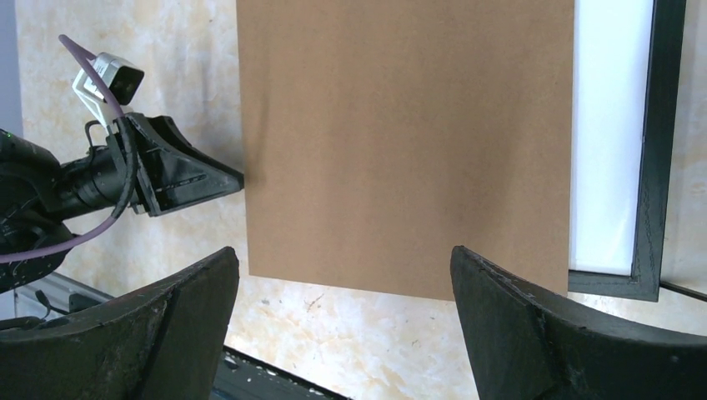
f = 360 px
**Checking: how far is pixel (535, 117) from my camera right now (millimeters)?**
I'd estimate 281 millimeters.

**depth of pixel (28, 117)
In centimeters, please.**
It's about 61.8 centimeters away.

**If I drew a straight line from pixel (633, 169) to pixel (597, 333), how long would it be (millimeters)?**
Straight line: 253 millimeters.

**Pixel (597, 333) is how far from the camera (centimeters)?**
About 6.3 centimeters from the camera.

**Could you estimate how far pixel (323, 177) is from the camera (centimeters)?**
Around 37.3 centimeters.

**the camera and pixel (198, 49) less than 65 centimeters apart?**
Yep.

